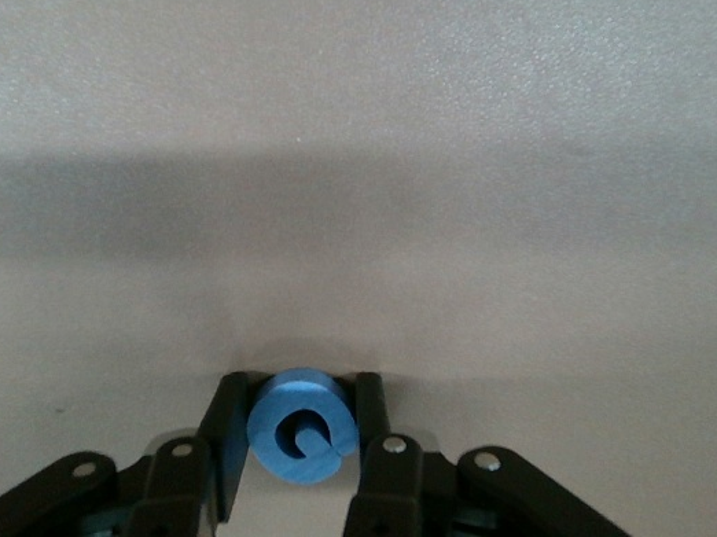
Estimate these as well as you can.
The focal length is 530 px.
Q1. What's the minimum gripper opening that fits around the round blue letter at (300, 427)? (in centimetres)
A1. 3.0cm or so.

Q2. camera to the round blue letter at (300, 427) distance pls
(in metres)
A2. It's 0.149m away.

